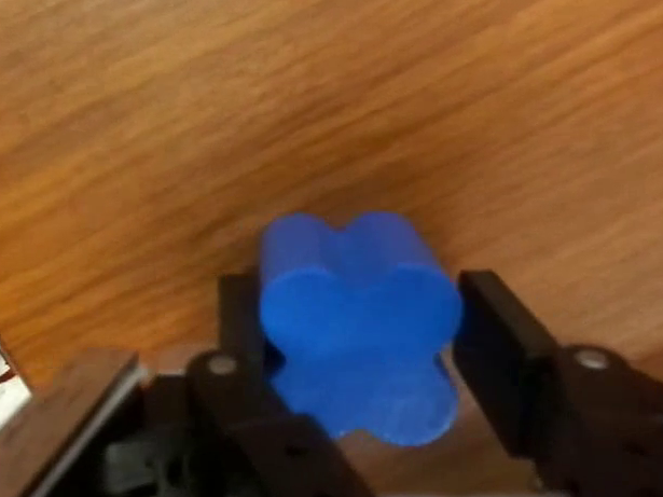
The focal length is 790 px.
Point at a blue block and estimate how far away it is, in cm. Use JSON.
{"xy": [361, 308], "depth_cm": 14.6}
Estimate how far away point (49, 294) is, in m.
0.193
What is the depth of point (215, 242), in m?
0.187
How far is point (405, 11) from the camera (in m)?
0.171
